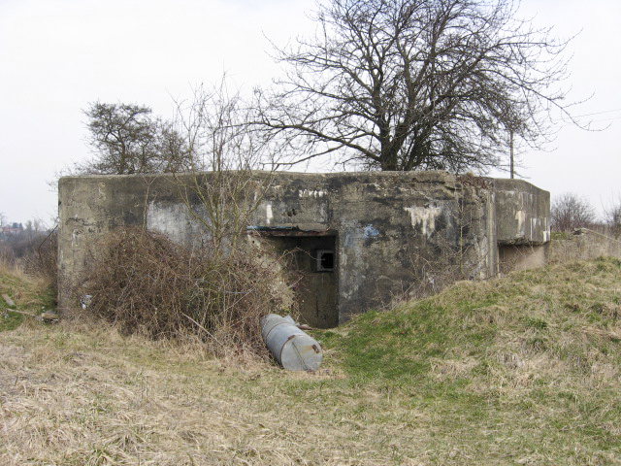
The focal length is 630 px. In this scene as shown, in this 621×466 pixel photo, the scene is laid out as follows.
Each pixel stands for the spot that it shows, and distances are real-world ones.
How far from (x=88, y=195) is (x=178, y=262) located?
9.67 ft

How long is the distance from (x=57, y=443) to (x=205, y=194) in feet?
20.0

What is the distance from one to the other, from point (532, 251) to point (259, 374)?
753cm

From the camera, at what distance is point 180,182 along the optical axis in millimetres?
9305

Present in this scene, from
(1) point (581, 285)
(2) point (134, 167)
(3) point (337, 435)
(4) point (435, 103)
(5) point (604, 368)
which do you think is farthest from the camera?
(2) point (134, 167)

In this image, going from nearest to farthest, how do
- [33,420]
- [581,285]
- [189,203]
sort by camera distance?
[33,420], [581,285], [189,203]

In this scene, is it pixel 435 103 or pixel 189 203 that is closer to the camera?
pixel 189 203

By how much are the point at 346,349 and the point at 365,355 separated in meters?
0.38

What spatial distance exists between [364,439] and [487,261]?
6081 millimetres

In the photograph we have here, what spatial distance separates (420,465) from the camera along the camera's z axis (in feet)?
13.0

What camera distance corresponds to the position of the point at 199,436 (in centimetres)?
404

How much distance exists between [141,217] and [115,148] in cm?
1197

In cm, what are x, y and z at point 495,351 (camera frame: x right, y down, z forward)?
(192, 124, 654)

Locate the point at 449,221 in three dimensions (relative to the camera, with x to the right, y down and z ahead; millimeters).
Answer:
(2134, -171, 9625)

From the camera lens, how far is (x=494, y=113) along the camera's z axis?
523 inches

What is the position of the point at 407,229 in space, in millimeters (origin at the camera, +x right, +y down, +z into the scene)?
(1472, -52, 9578)

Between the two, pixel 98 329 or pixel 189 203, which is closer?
pixel 98 329

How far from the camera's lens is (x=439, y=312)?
795 cm

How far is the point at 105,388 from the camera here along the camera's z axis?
191 inches

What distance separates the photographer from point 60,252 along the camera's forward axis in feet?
33.2

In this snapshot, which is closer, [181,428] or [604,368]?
[181,428]

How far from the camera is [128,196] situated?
1004 cm

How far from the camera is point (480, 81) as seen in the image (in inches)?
523
